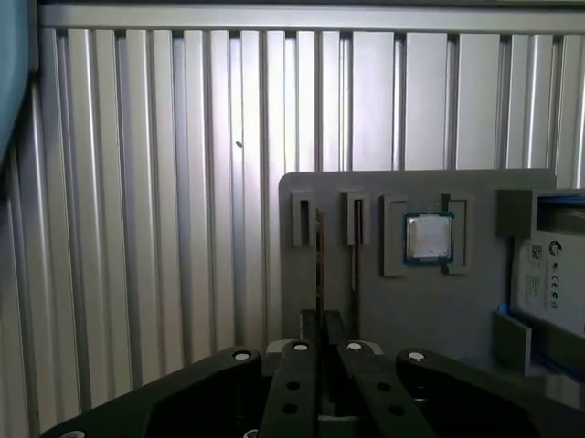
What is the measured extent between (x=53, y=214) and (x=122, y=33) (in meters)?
0.138

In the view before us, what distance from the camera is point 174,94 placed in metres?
0.255

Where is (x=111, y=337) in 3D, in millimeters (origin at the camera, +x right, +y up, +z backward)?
(-137, -86, -270)

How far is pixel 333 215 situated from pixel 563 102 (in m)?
0.194

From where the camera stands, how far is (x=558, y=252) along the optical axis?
0.219 meters

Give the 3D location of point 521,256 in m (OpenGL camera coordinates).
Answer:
(0.160, -0.024, -0.251)

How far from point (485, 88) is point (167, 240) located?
25.9 centimetres

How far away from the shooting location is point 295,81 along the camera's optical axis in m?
0.258

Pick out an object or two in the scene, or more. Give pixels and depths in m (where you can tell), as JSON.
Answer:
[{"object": "square silver processor chip", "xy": [430, 239], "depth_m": 0.252}, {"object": "tray", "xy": [366, 300], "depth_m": 0.264}, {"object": "hard drive", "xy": [553, 274], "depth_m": 0.223}, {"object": "ram", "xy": [319, 265]}]

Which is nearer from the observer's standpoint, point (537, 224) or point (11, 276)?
point (537, 224)

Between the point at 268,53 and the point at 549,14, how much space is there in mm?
206

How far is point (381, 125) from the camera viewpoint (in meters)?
0.263

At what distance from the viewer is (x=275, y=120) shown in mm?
260

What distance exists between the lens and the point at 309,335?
5.26 inches

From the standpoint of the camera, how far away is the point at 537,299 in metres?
0.237

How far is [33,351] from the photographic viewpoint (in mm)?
269
